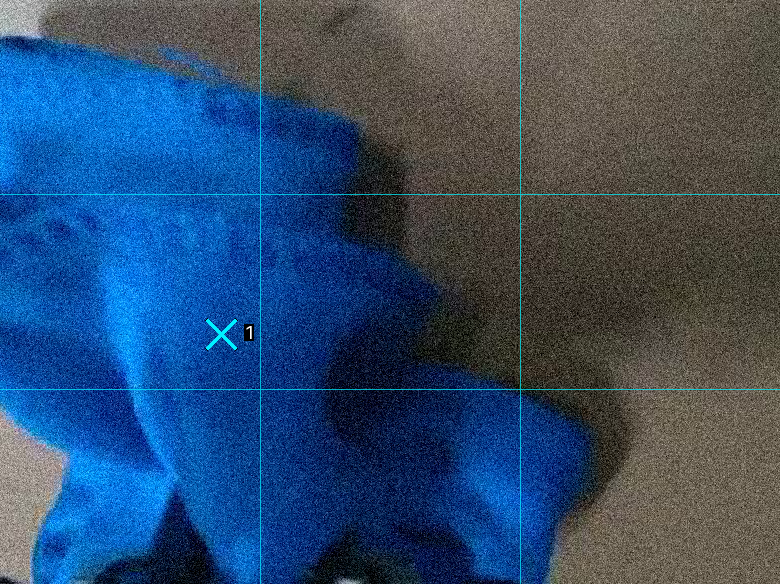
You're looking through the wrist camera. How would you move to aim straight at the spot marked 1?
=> Left by 0.3 cm, up by 4.6 cm.
